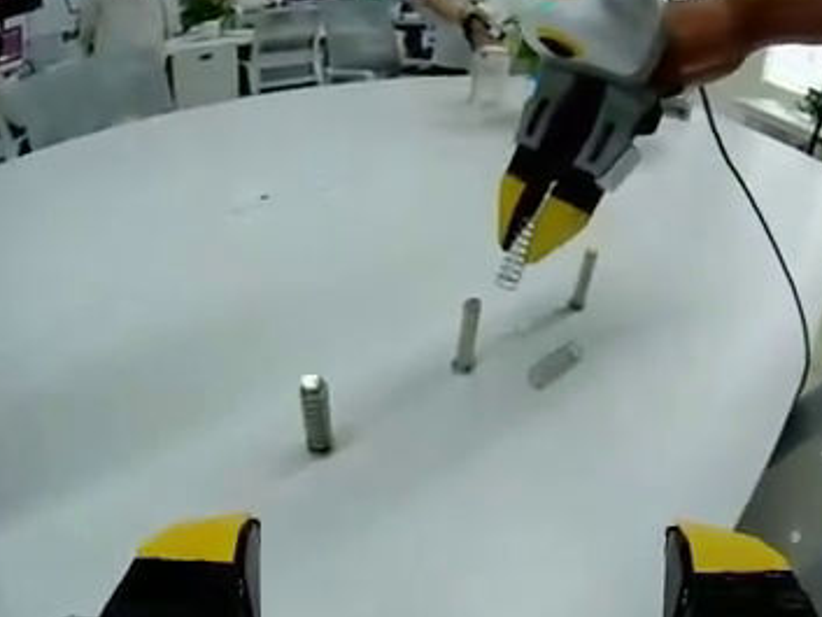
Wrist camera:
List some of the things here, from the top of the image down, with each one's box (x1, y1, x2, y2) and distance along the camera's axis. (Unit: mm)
- grey mesh chair: [245, 5, 324, 95]; 2591 mm
- metal cylindrical peg: [452, 298, 482, 375]; 348 mm
- metal cylindrical peg: [300, 375, 333, 454]; 253 mm

